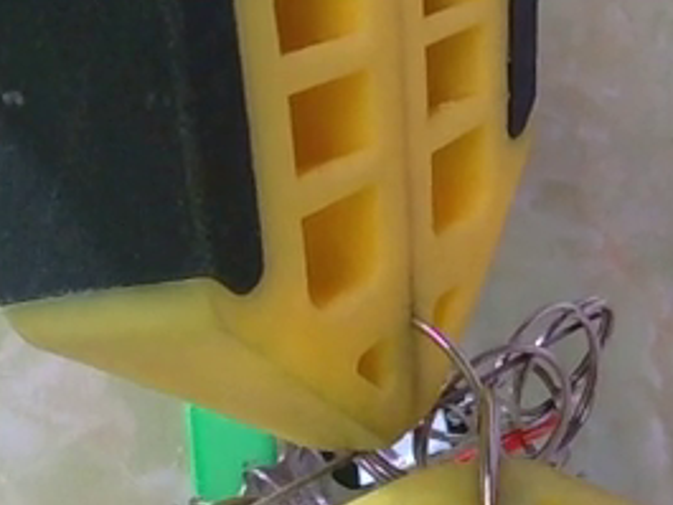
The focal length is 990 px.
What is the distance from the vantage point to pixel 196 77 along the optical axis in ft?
0.239

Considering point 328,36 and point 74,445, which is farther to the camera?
point 74,445

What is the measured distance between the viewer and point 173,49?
0.071 meters

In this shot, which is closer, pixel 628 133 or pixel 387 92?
pixel 387 92

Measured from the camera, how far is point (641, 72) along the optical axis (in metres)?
0.356

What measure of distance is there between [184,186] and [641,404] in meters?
0.263

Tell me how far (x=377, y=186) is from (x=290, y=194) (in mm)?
12

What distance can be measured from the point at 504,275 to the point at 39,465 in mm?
142

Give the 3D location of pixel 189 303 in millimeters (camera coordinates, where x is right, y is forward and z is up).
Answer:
(-11, 82, -4)

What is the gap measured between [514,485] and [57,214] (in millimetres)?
45

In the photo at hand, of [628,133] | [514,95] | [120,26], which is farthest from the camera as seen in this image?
[628,133]

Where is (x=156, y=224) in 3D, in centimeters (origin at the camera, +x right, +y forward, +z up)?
(-1.4, 8.0, 0.2)

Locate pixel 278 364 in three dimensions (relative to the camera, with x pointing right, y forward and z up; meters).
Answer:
(-0.005, 0.089, -0.009)

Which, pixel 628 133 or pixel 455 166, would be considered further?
pixel 628 133

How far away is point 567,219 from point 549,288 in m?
0.026

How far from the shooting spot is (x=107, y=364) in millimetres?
101

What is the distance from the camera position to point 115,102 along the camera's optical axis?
77 millimetres

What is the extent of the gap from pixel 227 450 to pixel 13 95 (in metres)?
0.189

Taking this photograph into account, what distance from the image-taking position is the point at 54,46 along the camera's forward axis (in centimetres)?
7.9

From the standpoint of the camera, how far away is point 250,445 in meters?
0.261

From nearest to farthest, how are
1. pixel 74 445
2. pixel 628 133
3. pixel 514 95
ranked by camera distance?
pixel 514 95 → pixel 74 445 → pixel 628 133

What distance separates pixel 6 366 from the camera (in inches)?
10.69

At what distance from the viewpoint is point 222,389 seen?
0.099 m
